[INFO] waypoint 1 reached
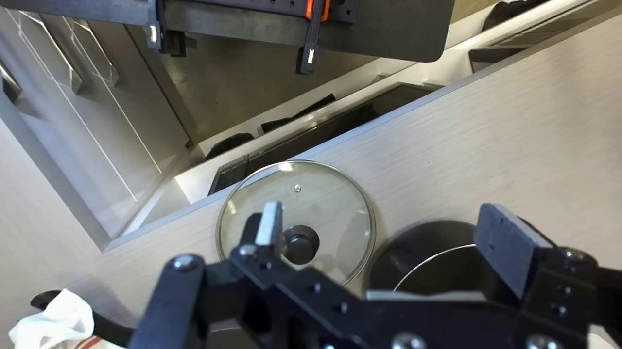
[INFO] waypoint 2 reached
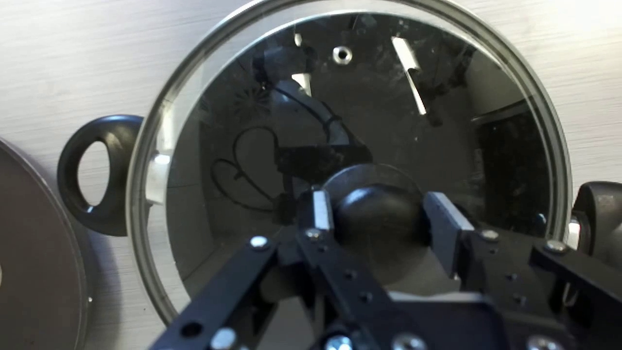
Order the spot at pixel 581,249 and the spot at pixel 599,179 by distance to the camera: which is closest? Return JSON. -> {"value": "spot at pixel 581,249"}
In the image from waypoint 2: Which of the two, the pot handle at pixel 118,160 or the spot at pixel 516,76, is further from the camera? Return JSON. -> {"value": "pot handle at pixel 118,160"}
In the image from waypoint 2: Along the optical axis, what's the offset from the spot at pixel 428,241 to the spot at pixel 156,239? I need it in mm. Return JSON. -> {"value_mm": 44}
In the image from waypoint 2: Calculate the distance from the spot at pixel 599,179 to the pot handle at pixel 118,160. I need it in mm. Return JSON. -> {"value_mm": 391}
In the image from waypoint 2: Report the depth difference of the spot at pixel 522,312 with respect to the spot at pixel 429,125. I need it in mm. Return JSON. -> {"value_mm": -122}
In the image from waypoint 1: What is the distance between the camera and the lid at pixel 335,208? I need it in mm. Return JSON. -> {"value_mm": 553}
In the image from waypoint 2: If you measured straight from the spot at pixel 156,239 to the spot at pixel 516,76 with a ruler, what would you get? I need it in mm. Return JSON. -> {"value_mm": 226}
